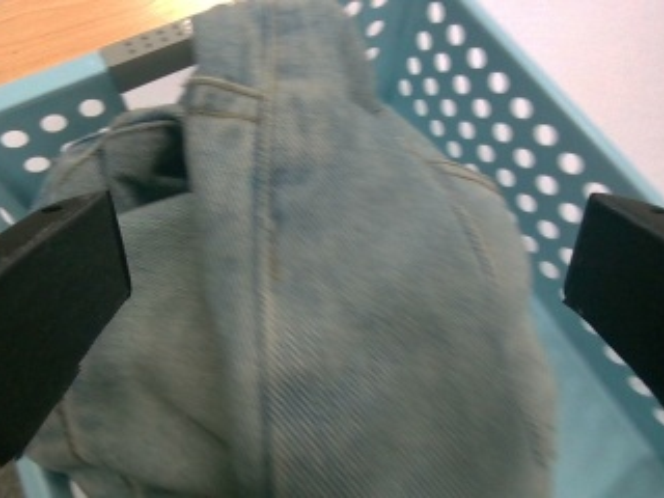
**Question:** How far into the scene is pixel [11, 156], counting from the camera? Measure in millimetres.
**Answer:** Close to 165 millimetres.

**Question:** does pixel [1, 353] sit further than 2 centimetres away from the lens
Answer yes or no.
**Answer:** yes

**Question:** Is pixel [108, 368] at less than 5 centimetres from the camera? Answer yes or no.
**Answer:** no

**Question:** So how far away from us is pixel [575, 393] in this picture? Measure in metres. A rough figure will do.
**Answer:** Depth: 0.21 metres.

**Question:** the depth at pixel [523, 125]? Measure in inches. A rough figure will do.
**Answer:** 8 inches, roughly.

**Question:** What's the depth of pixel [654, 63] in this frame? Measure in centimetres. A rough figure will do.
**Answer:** Maybe 30 centimetres.

